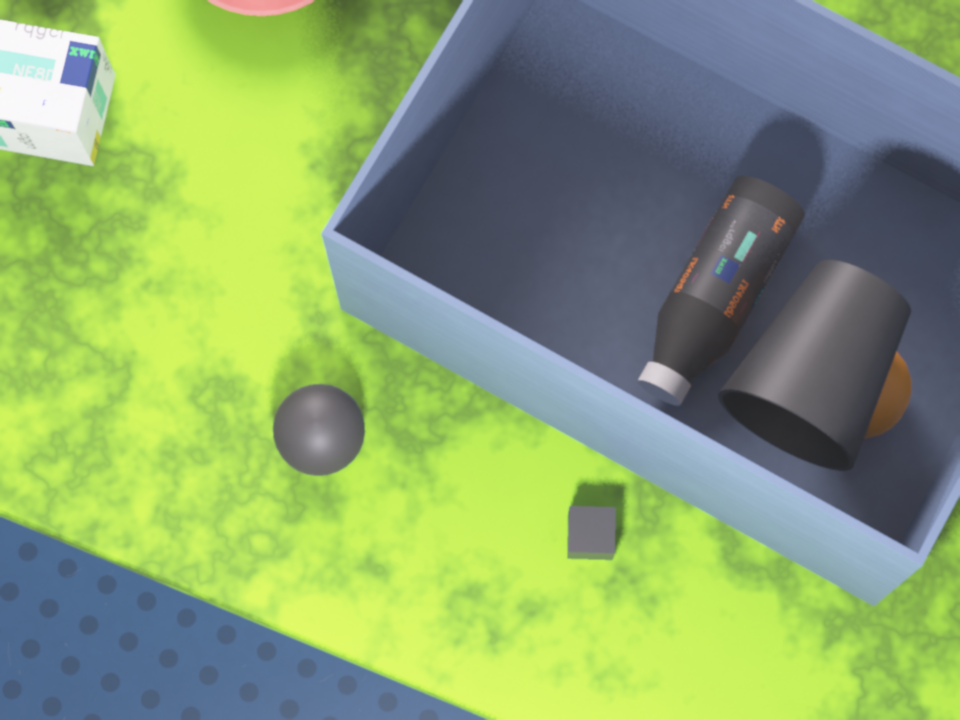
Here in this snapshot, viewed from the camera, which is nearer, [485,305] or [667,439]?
[667,439]

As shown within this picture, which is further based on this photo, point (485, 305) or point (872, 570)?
point (485, 305)

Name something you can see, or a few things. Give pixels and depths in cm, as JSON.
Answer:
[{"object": "bottle", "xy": [720, 285], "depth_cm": 144.4}, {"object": "ball", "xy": [318, 429], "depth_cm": 142.2}]

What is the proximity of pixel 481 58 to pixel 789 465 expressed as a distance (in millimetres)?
318

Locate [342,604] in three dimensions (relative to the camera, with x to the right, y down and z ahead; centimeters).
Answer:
(-8.5, 15.0, 145.4)

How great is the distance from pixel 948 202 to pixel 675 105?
0.606 ft

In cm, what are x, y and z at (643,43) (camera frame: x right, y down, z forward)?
(10.6, -20.5, 153.3)

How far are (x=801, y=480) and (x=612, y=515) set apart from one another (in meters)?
0.124

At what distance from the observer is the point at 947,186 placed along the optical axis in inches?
58.79

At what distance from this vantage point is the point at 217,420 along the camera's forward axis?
4.860 ft

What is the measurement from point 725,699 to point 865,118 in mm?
368

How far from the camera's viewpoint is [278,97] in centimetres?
153.0

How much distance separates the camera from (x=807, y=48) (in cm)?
141.4

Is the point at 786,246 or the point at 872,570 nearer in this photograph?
the point at 872,570

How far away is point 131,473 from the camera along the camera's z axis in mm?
1474

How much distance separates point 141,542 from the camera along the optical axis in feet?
4.802

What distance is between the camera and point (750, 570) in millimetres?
1457

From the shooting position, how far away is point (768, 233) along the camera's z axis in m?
1.454
